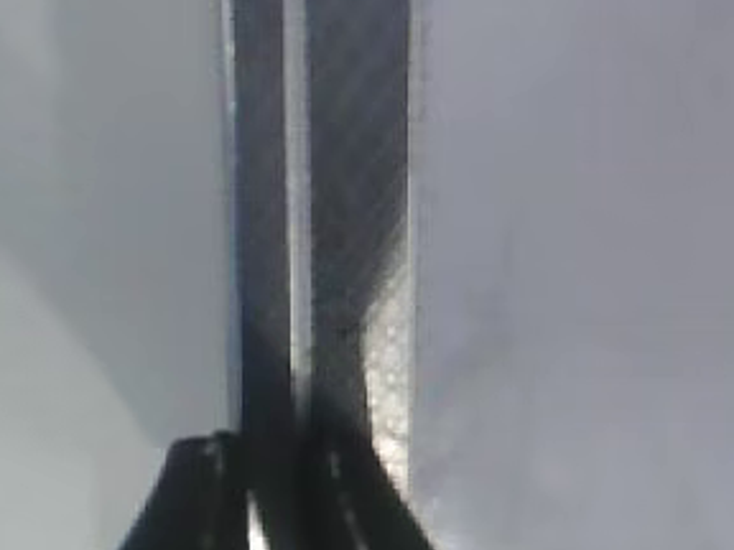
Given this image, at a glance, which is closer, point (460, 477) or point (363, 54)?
point (363, 54)

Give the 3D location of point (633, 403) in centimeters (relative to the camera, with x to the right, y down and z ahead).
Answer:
(2.5, 1.2, 12.4)

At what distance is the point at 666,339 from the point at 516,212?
2.1 centimetres

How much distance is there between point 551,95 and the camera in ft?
0.36

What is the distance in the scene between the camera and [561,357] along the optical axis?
4.73 inches

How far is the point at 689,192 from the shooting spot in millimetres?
115

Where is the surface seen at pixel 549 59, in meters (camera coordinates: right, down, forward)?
(0.015, -0.018, 0.108)

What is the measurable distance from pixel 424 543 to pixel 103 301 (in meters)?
0.04

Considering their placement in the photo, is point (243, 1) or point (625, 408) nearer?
point (243, 1)

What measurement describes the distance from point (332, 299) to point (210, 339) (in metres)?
0.02

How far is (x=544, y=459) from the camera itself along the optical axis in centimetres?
12.5

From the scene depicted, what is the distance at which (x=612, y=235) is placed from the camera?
0.12 meters

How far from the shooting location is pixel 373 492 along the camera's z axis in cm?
10.5

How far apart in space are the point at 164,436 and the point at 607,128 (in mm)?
53

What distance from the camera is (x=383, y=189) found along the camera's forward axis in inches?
4.31

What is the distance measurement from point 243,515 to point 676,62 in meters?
0.05

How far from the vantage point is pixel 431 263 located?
114mm

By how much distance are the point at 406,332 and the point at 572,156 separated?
0.071ft

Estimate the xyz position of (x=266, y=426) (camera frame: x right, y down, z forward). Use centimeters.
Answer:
(-0.9, 1.4, 11.5)

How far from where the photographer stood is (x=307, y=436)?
0.382ft
